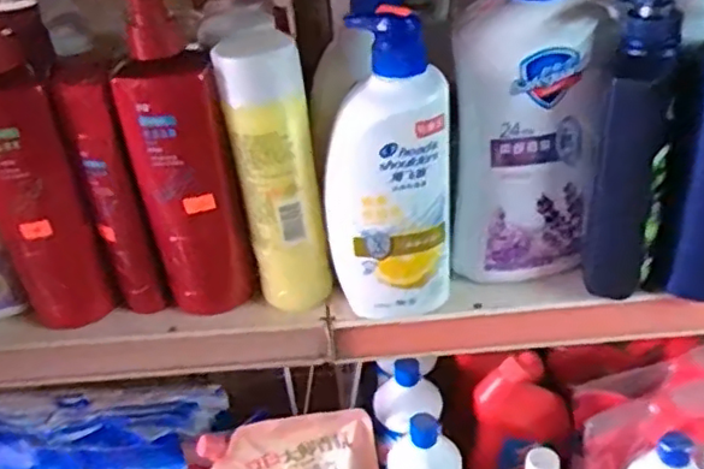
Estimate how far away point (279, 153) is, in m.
0.498
